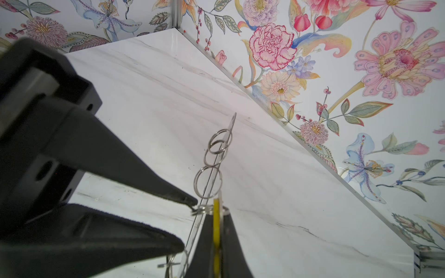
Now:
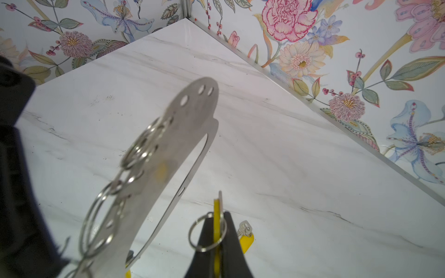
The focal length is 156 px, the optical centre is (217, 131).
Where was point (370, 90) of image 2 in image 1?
[332, 121]
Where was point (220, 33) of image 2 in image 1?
[207, 49]
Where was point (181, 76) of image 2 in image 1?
[167, 85]
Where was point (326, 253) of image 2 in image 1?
[297, 266]
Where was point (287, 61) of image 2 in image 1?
[268, 86]
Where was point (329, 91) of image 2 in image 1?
[301, 117]
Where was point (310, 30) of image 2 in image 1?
[289, 63]
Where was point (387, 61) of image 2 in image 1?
[346, 99]
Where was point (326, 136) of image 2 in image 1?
[298, 157]
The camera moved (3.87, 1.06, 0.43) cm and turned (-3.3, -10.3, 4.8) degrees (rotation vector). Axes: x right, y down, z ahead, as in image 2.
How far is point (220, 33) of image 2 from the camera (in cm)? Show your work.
Same point in image 1: (207, 49)
Lens distortion: small, but non-square pixels can throw off triangulation
Depth by eye ≈ 66.2 cm
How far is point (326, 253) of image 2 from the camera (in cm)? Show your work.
Same point in image 1: (297, 266)
Lens distortion: small, but non-square pixels can throw off triangulation
Depth by eye ≈ 32.6 cm
